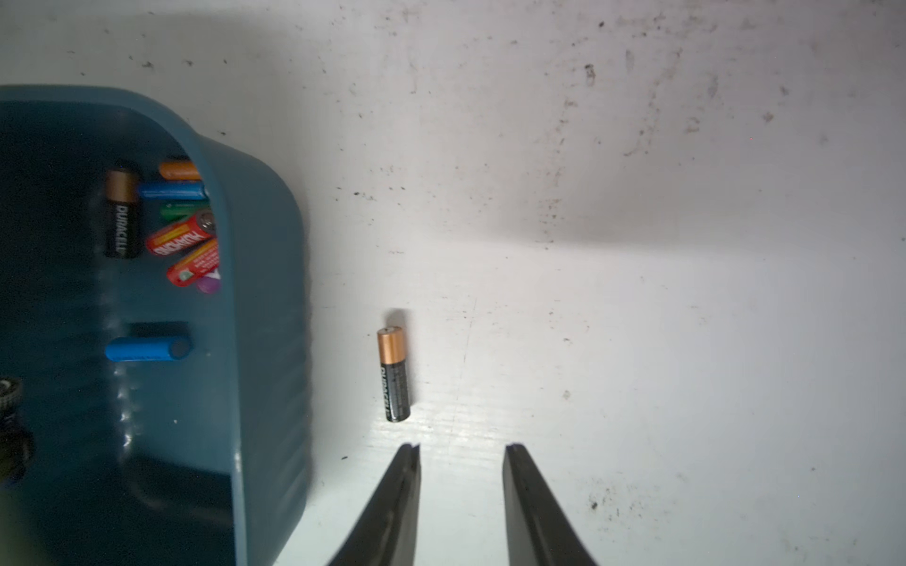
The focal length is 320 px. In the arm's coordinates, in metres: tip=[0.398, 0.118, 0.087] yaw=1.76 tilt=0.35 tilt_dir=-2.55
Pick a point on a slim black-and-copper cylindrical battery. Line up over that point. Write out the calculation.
Slim black-and-copper cylindrical battery: pixel (391, 340)
Spot straight below the gripper: (475, 360)
Error right in the picture: about -0.043 m
Error up in the picture: about 0.012 m
Picture right, in the arm's axes = (cos(yaw), sin(yaw)) = (cos(1.76), sin(1.76)) = (-0.188, 0.982)
Picture up, in the arm's axes = (-sin(yaw), cos(yaw)) = (-0.982, -0.188)
Move = error right * picture right + error up * picture up = -0.043 * (-0.188, 0.982) + 0.012 * (-0.982, -0.188) = (-0.004, -0.044) m
Goal = tip + move = (0.398, 0.118) + (-0.004, -0.044) = (0.394, 0.074) m
Distance to move = sqrt((-0.004)^2 + (-0.044)^2) = 0.044 m
Lined up already (within 0.02 m)? 0.044 >= 0.02, so no
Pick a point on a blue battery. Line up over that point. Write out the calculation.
Blue battery: pixel (158, 348)
Spot straight below the gripper: (475, 360)
Error right in the picture: about -0.186 m
Error up in the picture: about 0.001 m
Picture right, in the arm's axes = (cos(yaw), sin(yaw)) = (cos(1.76), sin(1.76)) = (-0.188, 0.982)
Picture up, in the arm's axes = (-sin(yaw), cos(yaw)) = (-0.982, -0.188)
Move = error right * picture right + error up * picture up = -0.186 * (-0.188, 0.982) + 0.001 * (-0.982, -0.188) = (0.034, -0.183) m
Goal = tip + move = (0.398, 0.118) + (0.034, -0.183) = (0.432, -0.065) m
Distance to move = sqrt(0.034^2 + (-0.183)^2) = 0.186 m
Lined up already (within 0.02 m)? 0.186 >= 0.02, so no
